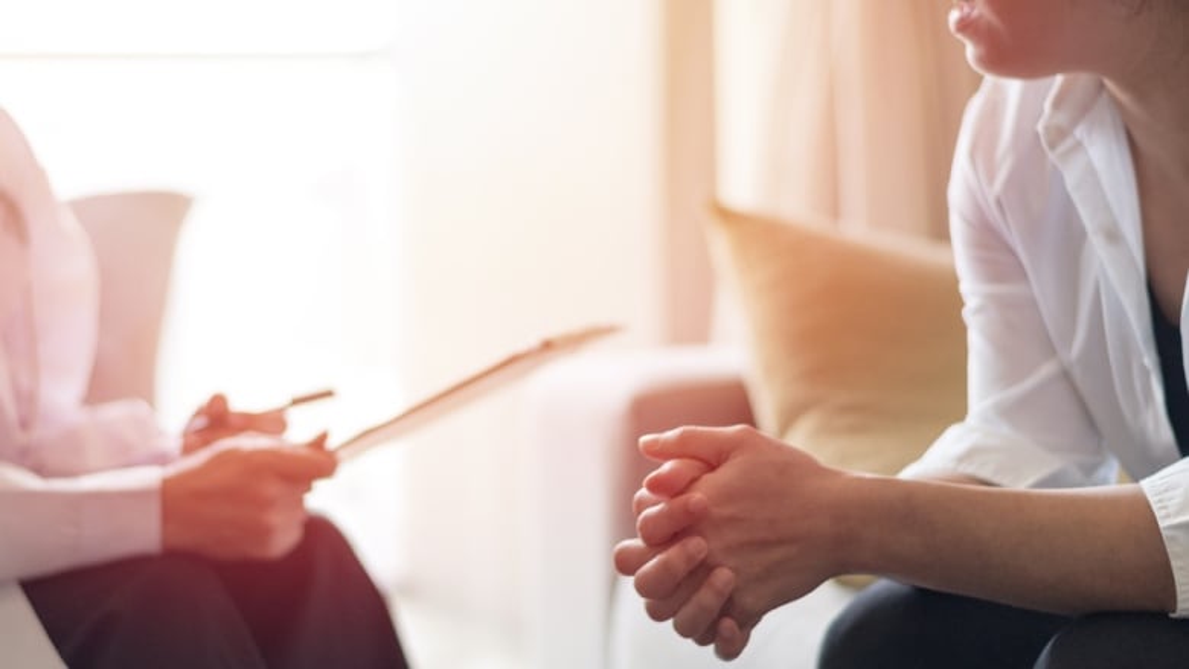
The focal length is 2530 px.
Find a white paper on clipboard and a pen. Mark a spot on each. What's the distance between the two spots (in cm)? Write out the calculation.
White paper on clipboard: at (470, 389), depth ≈ 215.9 cm
Pen: at (281, 407), depth ≈ 215.1 cm
Difference in the image plane ≈ 16.1 cm
Depth difference = 215.9 - 215.1 = 0.8 cm
Straight-line distance = √(difference in the image plane² + depth difference²) = √(16.1² + 0.8²) = 16.1 cm
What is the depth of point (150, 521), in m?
2.014
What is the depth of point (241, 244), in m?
3.315
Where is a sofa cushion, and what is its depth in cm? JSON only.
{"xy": [846, 337], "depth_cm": 262.3}
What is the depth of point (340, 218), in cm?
355.2
